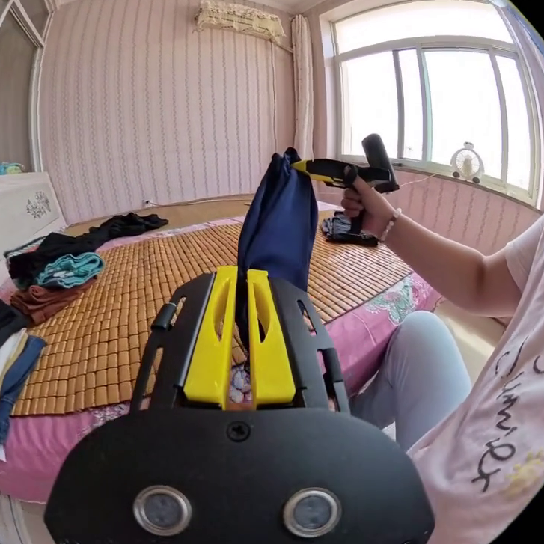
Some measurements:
<question>Going by depth from the camera, is the spot at (313, 379) the nearer one relative to the spot at (203, 132)?
A: No
B: Yes</question>
<answer>B</answer>
<question>distance camera the spot at (139, 337)
A: 9 inches
B: 16 inches</question>
<answer>B</answer>
<question>Which one is more in the foreground, the spot at (337, 231) or the spot at (182, 373)?
A: the spot at (182, 373)
B: the spot at (337, 231)</question>
<answer>A</answer>
<question>What's the z-distance of the spot at (210, 188) from the camera?
A: 35 inches
B: 74 inches</question>
<answer>B</answer>
<question>So is the spot at (361, 96) further from the camera than 120 inches, would you say?
A: Yes
B: No</question>
<answer>B</answer>
<question>The spot at (210, 188) is how far from the spot at (203, 132)?
A: 22 inches
B: 41 inches
C: 11 inches</question>
<answer>A</answer>
<question>Tell me how far it is between the spot at (361, 96) and the spot at (313, 379).
A: 114 inches
B: 62 inches</question>
<answer>A</answer>
<question>How distant is the spot at (182, 373) from the spot at (139, 337)?
A: 18 inches
B: 37 inches
C: 9 inches</question>
<answer>A</answer>
